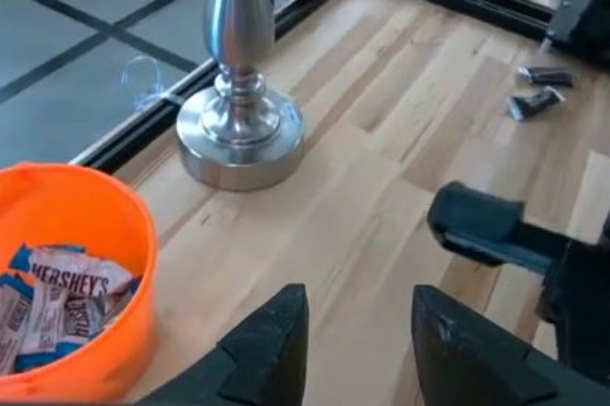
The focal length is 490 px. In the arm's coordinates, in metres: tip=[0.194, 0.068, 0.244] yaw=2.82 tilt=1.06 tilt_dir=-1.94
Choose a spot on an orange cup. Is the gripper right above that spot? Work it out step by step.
Orange cup: pixel (11, 304)
Spot straight below the gripper: below the image
Gap right in the image ≈ -0.204 m
Gap up in the image ≈ 0.115 m
Image right, in the arm's axes = (cos(yaw), sin(yaw)) = (cos(2.82), sin(2.82)) = (-0.949, 0.316)
Image up, in the arm's axes = (-sin(yaw), cos(yaw)) = (-0.316, -0.949)
Move = gap right × image right + gap up × image up = -0.204 × (-0.949, 0.316) + 0.115 × (-0.316, -0.949) = (0.157, -0.174) m
Goal = tip + move = (0.194, 0.068) + (0.157, -0.174) = (0.351, -0.106) m
Length of the move = √(0.157² + (-0.174)²) = 0.234 m
Lined up (within 0.02 m)? 0.234 ≥ 0.02, so no
